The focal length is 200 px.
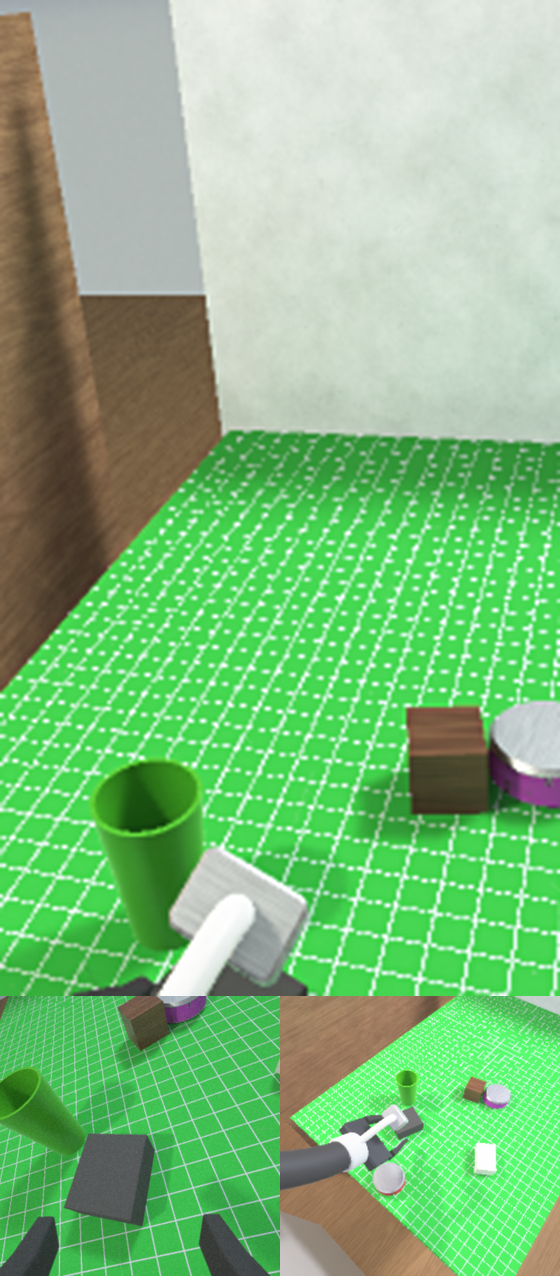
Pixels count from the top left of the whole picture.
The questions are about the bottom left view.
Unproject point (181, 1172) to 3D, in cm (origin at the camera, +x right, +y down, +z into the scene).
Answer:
(4.3, 3.9, 21.8)

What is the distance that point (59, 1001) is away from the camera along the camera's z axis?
0.538 m

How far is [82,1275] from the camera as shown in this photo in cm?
19.5

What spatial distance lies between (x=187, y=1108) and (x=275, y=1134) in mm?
94

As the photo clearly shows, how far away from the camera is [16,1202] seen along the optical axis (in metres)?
0.258

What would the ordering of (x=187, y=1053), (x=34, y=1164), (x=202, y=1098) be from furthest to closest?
(x=187, y=1053) → (x=34, y=1164) → (x=202, y=1098)

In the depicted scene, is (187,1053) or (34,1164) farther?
(187,1053)

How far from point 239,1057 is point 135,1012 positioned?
6.28 inches

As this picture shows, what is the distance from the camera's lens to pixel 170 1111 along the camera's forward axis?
0.852 ft

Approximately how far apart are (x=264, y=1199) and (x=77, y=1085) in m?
0.302

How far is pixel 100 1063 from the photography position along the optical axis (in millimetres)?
351

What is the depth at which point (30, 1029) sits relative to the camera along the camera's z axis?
50.6cm

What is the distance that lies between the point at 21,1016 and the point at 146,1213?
25.93 inches

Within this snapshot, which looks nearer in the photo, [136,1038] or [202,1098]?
[202,1098]

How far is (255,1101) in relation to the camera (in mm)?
234

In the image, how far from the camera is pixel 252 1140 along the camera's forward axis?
214 mm

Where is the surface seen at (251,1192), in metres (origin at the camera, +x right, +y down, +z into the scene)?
(0.102, 0.052, 0.191)

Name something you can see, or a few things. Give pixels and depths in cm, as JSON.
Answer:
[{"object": "can", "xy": [182, 1008], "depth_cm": 31.6}, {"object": "block", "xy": [144, 1020], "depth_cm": 29.9}, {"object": "box", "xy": [113, 1177], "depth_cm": 19.3}, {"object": "cup", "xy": [36, 1113], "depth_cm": 19.2}]
